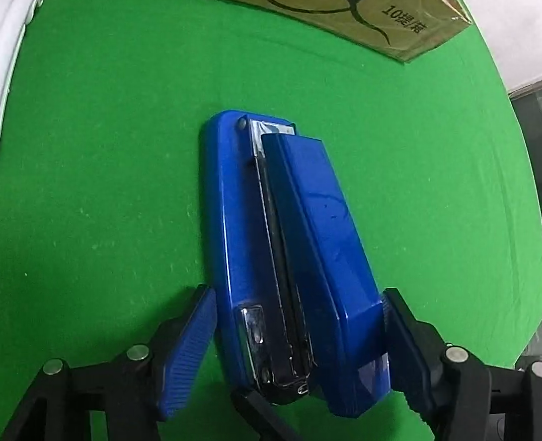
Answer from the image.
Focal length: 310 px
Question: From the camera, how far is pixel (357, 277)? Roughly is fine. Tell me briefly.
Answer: It's about 11 cm away.

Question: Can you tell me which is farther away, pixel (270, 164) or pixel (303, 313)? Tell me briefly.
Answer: Pixel (270, 164) sits farther back.

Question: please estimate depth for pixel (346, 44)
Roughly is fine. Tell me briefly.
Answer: About 21 cm.

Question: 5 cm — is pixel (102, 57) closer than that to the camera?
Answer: No

